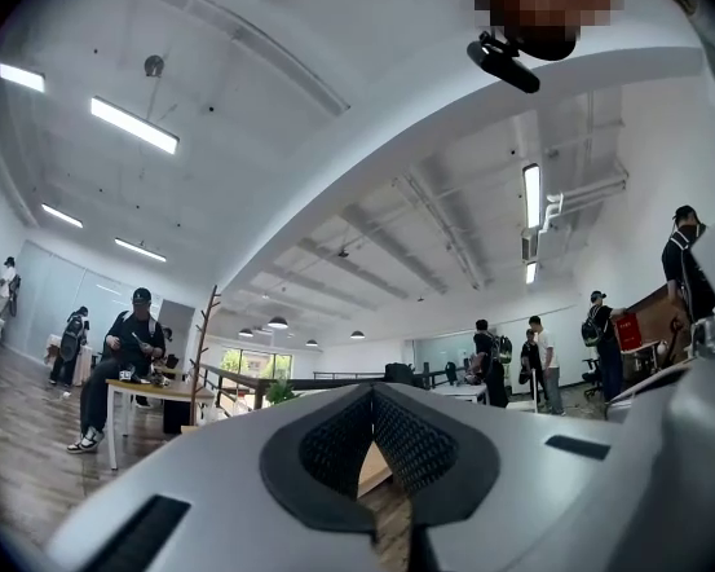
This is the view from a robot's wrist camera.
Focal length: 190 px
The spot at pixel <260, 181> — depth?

I'd say 280.8 centimetres.

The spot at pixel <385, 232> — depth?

I'd say 390.9 centimetres.

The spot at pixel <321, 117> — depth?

I'd say 192.7 centimetres.

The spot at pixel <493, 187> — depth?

I'd say 242.1 centimetres.

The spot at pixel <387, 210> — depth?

I'd say 335.9 centimetres.

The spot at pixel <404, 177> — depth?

I'd say 235.9 centimetres.

